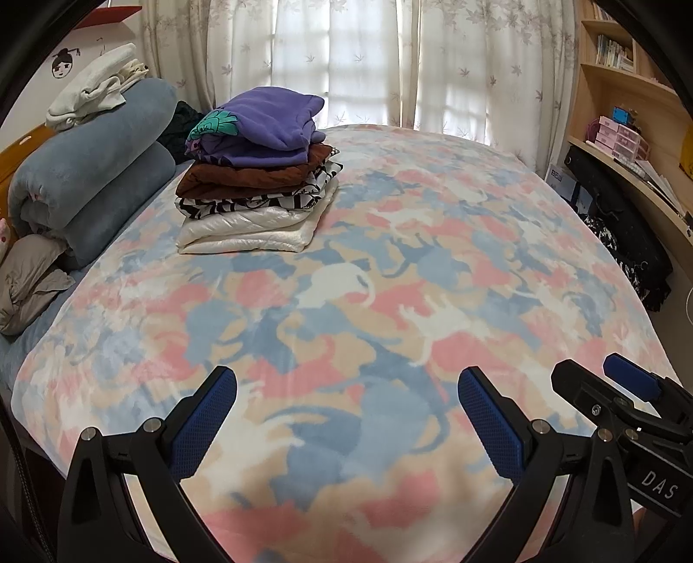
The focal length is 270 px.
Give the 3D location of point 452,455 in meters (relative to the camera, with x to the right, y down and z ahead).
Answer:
(0.097, 0.145, 0.193)

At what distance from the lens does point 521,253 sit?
443 mm

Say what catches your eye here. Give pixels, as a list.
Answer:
- blanket stand wooden shelves (614, 81)
- rolled grey-blue duvet (95, 174)
- crumpled grey cloth (29, 282)

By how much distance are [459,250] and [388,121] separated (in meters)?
1.118

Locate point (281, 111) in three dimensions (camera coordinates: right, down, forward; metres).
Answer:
(-0.112, -0.323, 0.381)

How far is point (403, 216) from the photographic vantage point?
1.646 ft

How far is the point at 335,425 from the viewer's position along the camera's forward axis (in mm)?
220

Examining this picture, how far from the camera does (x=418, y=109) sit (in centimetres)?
109.4

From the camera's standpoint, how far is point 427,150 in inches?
34.80

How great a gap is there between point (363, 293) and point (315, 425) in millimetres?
184

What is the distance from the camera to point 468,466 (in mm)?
183

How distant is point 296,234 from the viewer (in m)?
0.417

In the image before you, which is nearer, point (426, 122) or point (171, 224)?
point (171, 224)

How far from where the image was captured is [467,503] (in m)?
0.157

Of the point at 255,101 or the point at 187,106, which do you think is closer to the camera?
the point at 255,101

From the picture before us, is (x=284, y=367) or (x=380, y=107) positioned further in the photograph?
(x=380, y=107)

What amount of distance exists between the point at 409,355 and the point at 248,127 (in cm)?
37.8

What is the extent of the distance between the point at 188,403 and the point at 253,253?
1.236ft
